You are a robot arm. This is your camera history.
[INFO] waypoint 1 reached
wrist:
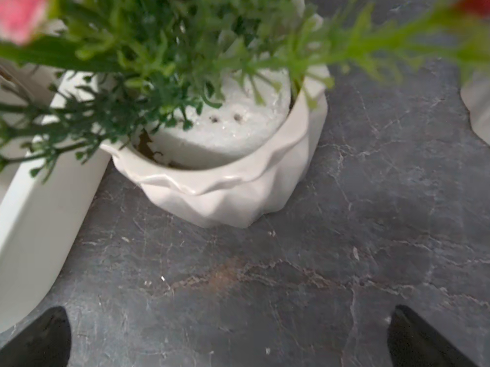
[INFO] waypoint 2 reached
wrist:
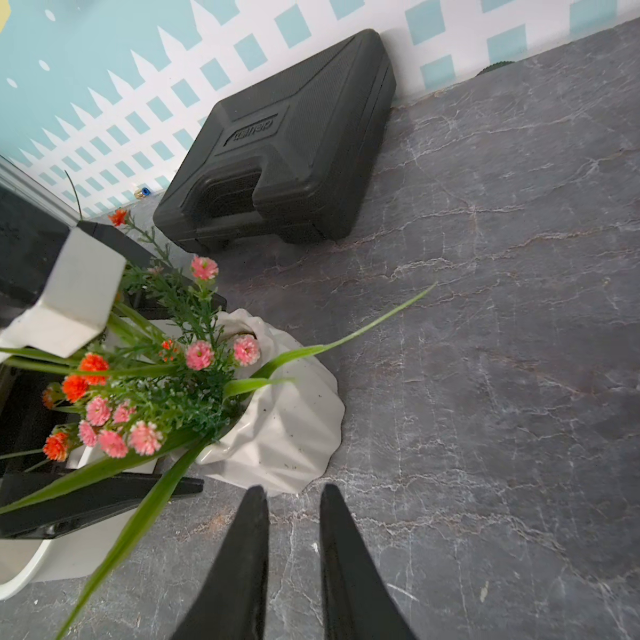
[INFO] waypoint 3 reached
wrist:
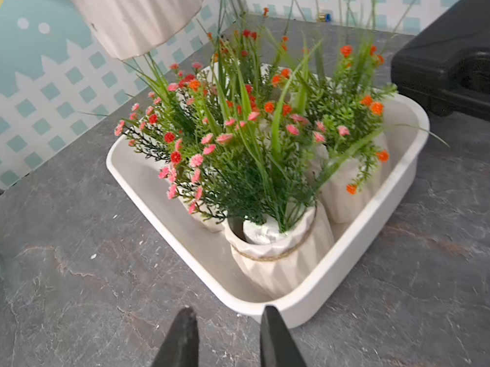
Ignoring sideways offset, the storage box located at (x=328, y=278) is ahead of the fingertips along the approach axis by 12 centimetres.
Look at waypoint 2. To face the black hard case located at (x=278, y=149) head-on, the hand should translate 2 centimetres left and 7 centimetres up.
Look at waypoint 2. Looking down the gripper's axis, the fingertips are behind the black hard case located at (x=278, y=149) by 28 centimetres.
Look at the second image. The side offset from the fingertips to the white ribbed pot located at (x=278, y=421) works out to 1 centimetre left.
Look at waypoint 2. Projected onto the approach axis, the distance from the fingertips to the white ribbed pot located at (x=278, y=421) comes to 7 centimetres.
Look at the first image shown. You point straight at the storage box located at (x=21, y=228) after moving 7 centimetres left and 1 centimetre up.
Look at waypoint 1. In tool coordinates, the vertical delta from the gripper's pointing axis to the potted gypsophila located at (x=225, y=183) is 4 centimetres up.
